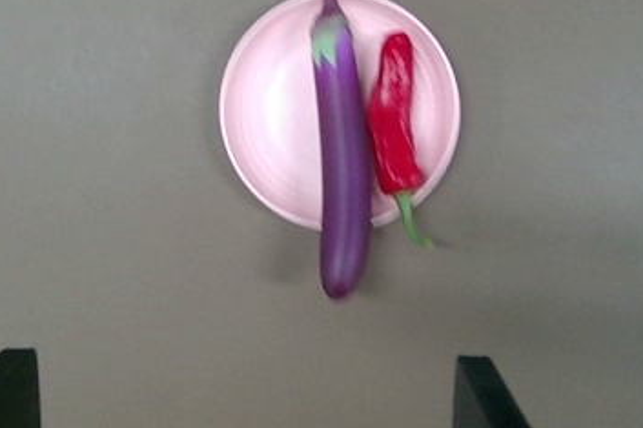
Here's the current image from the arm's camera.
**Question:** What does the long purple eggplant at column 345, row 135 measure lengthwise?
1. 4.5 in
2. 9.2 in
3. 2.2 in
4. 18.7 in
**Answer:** 2

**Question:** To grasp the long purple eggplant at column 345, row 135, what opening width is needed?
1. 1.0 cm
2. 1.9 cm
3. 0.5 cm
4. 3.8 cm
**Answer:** 4

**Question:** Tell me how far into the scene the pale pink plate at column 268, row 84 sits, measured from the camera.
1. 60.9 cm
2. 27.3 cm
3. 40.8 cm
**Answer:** 1

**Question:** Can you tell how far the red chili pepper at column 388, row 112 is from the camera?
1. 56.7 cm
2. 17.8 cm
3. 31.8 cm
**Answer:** 1

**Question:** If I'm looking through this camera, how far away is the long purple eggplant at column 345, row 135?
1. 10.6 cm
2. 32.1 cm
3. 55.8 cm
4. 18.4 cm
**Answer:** 3

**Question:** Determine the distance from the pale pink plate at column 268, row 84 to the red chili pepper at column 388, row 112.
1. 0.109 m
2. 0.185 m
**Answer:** 1

